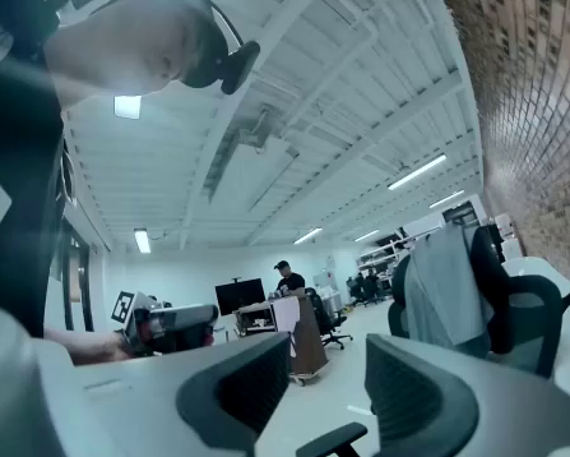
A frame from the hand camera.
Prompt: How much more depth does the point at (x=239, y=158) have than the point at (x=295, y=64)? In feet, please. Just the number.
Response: 2.1

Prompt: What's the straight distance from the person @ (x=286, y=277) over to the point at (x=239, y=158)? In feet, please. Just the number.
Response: 6.1

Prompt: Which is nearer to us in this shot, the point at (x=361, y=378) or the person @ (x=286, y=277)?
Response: point at (x=361, y=378)

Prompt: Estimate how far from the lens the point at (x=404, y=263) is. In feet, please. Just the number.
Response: 1.7

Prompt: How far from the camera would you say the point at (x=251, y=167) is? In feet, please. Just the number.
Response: 7.6

